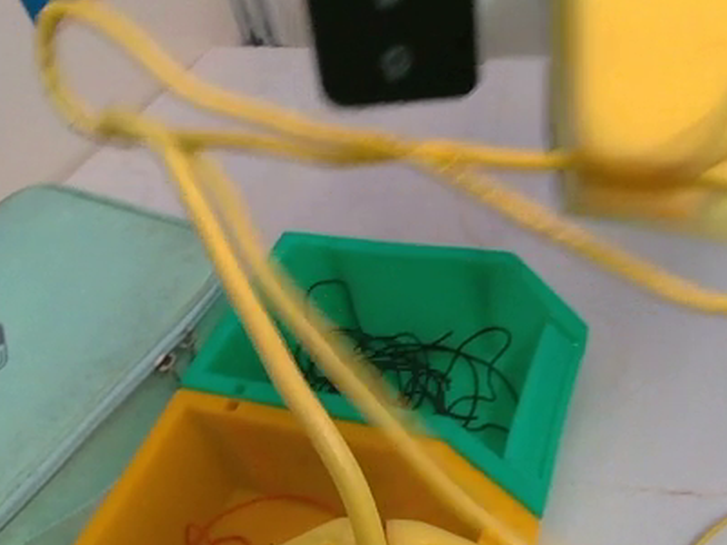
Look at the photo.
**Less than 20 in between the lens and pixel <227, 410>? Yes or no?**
yes

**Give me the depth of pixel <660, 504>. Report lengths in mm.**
Roughly 339 mm from the viewpoint.

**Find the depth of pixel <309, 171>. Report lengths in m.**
Estimated at 0.619 m.

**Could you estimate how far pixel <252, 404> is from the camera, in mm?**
I'd say 337 mm.

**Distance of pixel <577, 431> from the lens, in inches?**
Looks like 14.9 in.

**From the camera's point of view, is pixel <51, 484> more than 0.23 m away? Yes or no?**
yes

